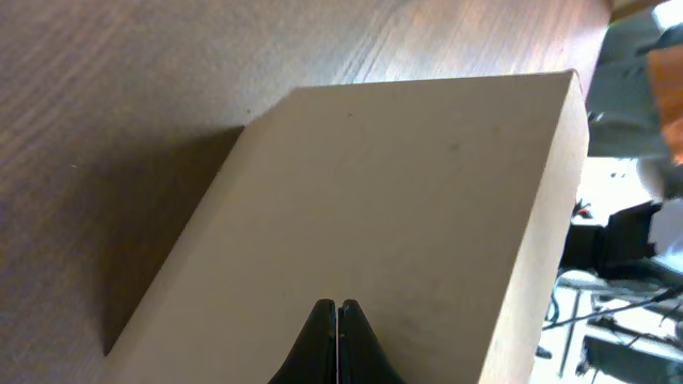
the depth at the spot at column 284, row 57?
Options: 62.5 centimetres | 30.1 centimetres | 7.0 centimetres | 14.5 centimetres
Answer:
30.1 centimetres
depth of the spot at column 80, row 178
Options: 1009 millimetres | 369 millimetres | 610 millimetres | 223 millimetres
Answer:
223 millimetres
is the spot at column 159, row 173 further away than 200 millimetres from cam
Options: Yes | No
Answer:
Yes
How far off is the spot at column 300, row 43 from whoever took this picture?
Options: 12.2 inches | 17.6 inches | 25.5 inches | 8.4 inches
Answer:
12.2 inches
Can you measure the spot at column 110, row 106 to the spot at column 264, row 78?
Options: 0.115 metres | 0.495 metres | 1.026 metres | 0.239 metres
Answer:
0.115 metres
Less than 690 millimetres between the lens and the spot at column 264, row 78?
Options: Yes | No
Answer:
Yes
